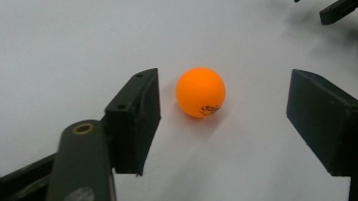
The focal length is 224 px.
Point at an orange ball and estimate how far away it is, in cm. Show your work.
Location: (200, 92)
Edges: (177, 103), (222, 80)
Span in pixels = sqrt((222 - 177)**2 + (103 - 80)**2) = 51 px
Physical span ~ 3.9 cm
Depth = focal length * physical span / span in pixels = 224 * 3.9 / 51 = 17.1 cm
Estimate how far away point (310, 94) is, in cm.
9.1
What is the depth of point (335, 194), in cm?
16.9
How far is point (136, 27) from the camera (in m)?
0.257
